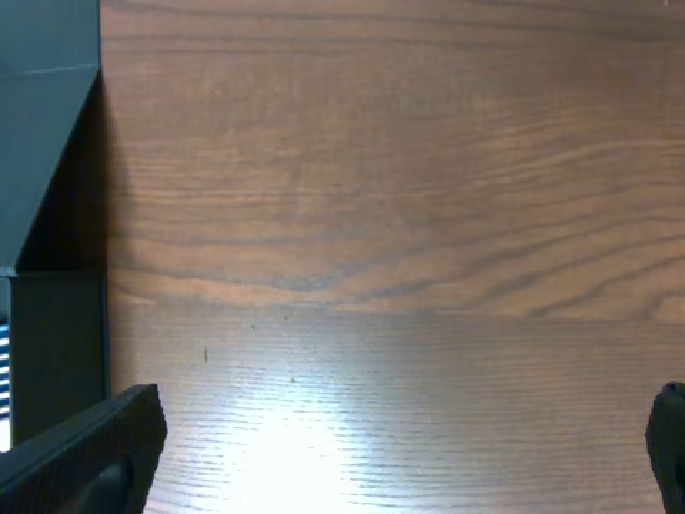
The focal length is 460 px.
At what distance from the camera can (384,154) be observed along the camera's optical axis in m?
0.337

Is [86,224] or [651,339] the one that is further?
[86,224]

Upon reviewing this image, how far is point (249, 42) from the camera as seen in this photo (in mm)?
360

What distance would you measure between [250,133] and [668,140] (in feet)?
0.979

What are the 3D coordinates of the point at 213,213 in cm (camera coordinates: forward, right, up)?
(36.5, -9.8, 3.4)

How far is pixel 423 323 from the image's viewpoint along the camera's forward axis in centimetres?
33.0

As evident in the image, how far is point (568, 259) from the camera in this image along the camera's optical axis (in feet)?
1.012

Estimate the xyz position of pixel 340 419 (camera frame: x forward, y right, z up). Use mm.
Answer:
(342, -1, -119)

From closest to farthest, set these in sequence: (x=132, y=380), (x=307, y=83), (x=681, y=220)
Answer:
1. (x=681, y=220)
2. (x=307, y=83)
3. (x=132, y=380)

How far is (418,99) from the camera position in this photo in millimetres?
332

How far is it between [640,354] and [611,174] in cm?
12.5

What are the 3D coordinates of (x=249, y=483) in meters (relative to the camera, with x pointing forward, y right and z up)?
(0.357, -0.070, -0.171)

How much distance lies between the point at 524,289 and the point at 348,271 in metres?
0.126

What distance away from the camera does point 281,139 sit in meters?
0.354

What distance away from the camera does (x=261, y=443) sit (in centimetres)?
35.5

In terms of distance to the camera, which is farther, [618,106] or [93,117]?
[93,117]

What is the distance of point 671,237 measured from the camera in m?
0.294

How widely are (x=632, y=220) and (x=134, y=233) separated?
1.215 ft

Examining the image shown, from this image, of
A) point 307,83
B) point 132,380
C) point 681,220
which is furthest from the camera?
point 132,380

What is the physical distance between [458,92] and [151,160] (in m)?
0.242

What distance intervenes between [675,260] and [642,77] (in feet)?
0.417

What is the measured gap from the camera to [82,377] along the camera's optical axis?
369 mm

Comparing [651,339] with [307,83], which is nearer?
[651,339]
